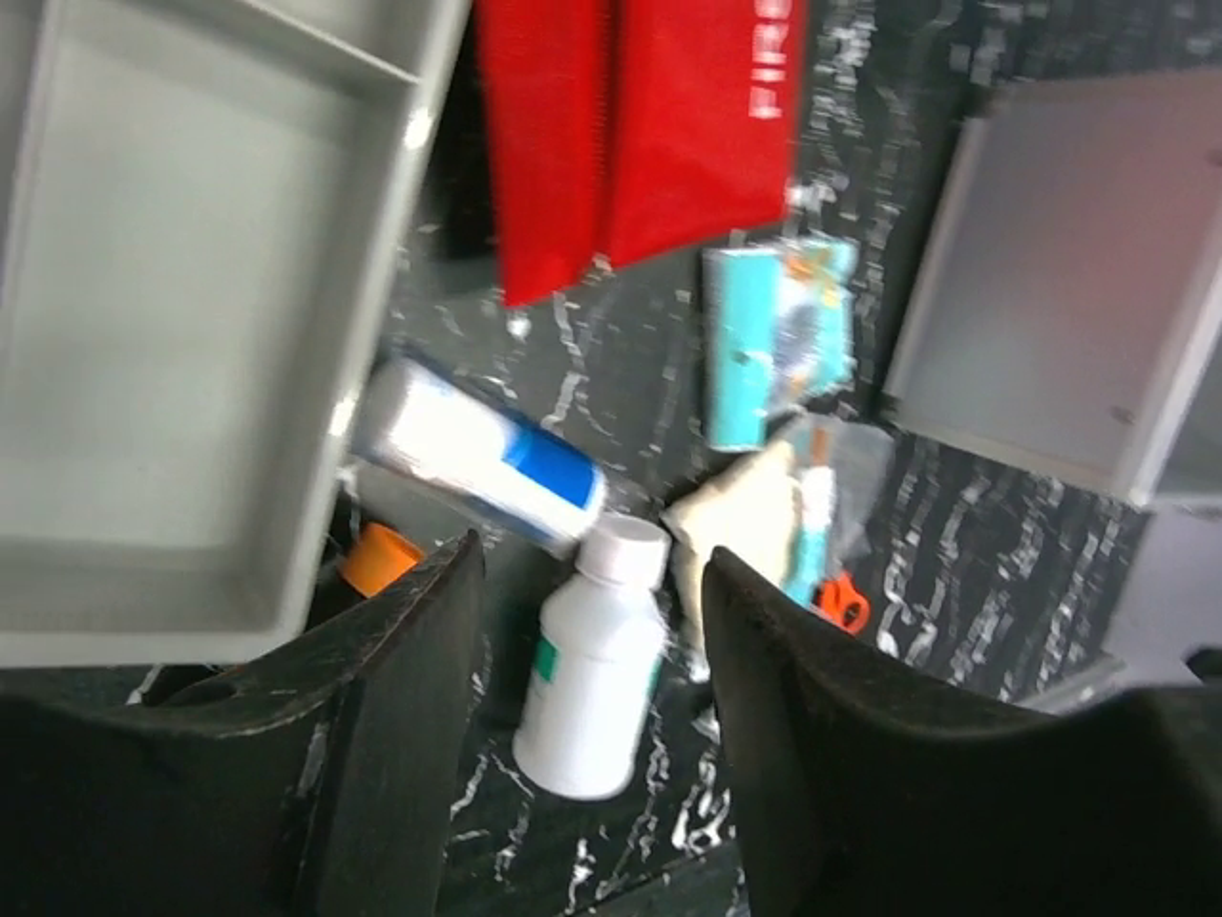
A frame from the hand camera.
Camera distance of the grey divided tray at (214, 157)?
a. 2.3 centimetres
b. 9.1 centimetres
c. 4.6 centimetres
d. 18.0 centimetres
d
Determine whether the white bottle at (604, 629) is wider than 3 centimetres.
a. Yes
b. No
a
I want to know how far the white bottle at (604, 629) is from the grey divided tray at (214, 157).
a. 18.0 centimetres
b. 27.4 centimetres
c. 41.7 centimetres
a
Please report the distance between the lens and the white bottle at (604, 629).
a. 58.3 centimetres
b. 25.8 centimetres
c. 87.5 centimetres
d. 38.8 centimetres
b
What is the longest measurement of the white bottle at (604, 629)?
a. 21.2 centimetres
b. 10.4 centimetres
c. 43.6 centimetres
b
